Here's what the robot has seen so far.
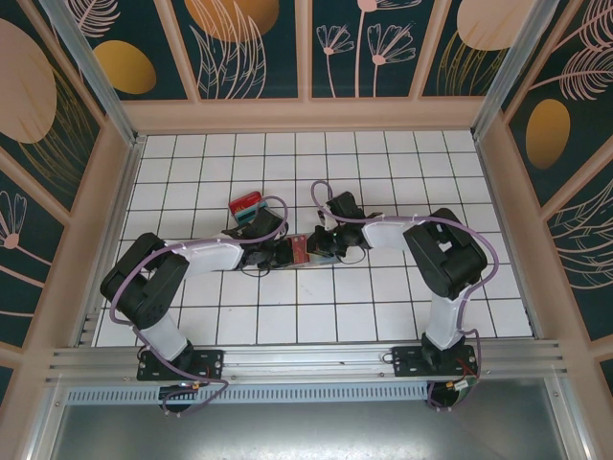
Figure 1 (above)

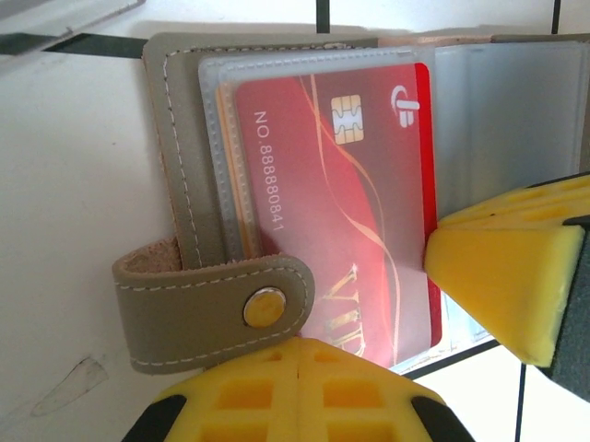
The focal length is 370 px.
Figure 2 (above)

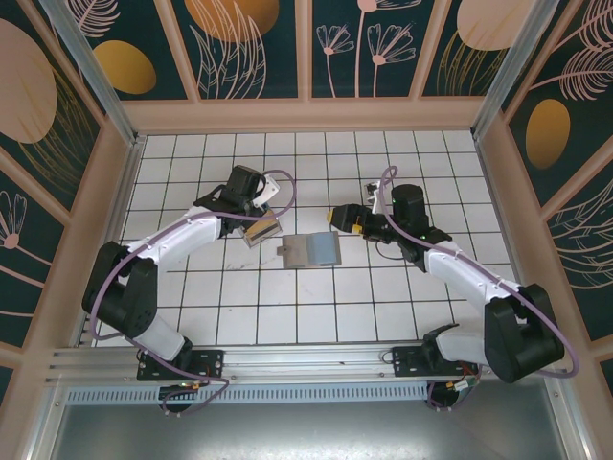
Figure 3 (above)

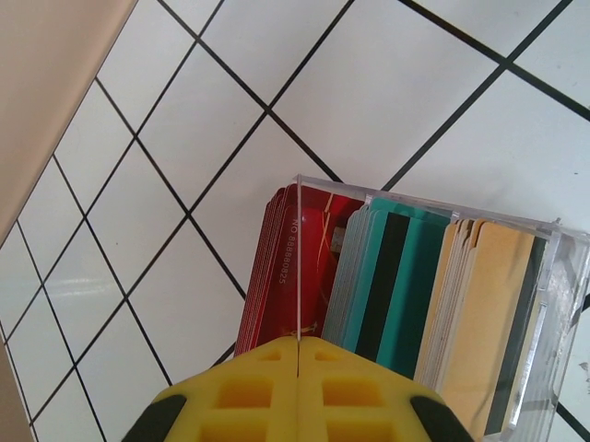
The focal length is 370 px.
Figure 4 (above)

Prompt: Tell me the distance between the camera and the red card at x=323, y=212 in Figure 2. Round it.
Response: Somewhere near 9 centimetres.

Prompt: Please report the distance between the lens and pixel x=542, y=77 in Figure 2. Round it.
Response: I'd estimate 12 centimetres.

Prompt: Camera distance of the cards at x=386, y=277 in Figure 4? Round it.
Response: That's 14 centimetres.

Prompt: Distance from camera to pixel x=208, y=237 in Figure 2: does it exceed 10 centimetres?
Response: No.

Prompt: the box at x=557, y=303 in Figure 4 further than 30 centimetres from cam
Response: No.

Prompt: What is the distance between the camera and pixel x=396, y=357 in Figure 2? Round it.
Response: It's about 11 centimetres away.

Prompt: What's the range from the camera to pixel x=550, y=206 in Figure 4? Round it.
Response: It's about 16 centimetres away.

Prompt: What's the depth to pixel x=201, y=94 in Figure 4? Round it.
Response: Roughly 28 centimetres from the viewpoint.

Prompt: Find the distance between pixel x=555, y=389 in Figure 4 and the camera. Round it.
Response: 16 centimetres or so.

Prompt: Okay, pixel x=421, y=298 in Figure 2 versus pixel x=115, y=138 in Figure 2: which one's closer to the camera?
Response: It's pixel x=115, y=138 in Figure 2.

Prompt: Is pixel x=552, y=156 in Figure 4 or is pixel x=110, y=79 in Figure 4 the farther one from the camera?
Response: Pixel x=110, y=79 in Figure 4 is deeper.

